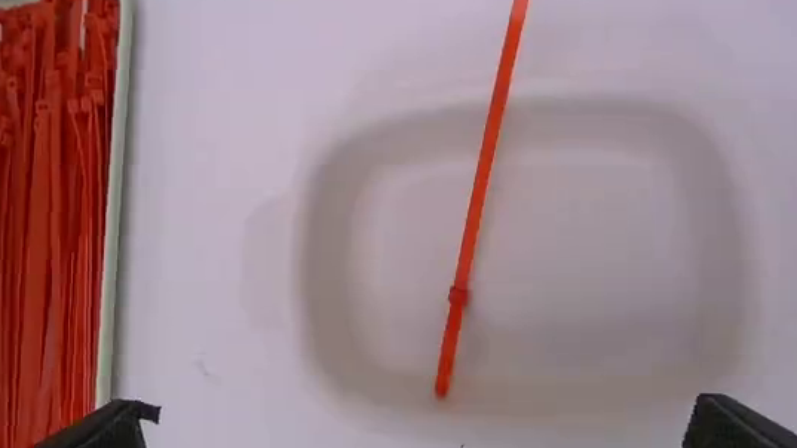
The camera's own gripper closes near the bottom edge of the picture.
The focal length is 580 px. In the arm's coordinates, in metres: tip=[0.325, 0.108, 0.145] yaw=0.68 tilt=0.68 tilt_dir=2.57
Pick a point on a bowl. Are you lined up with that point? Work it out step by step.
Bowl: at (607, 258)
Going straight down, the gripper lands at: (520, 366)
Gap right in the picture ≈ 0.042 m
Gap up in the picture ≈ 0.047 m
Picture right, in the arm's axes = (cos(yaw), sin(yaw)) = (cos(0.68), sin(0.68)) = (0.778, 0.629)
Picture up, in the arm's axes = (-sin(yaw), cos(yaw)) = (-0.629, 0.778)
Move = gap right × picture right + gap up × picture up = 0.042 × (0.778, 0.629) + 0.047 × (-0.629, 0.778) = (0.003, 0.063) m
Goal = tip + move = (0.325, 0.108) + (0.003, 0.063) = (0.328, 0.171) m
Length of the move = √(0.003² + 0.063²) = 0.063 m
Lined up (within 0.02 m)? 0.063 ≥ 0.02, so no
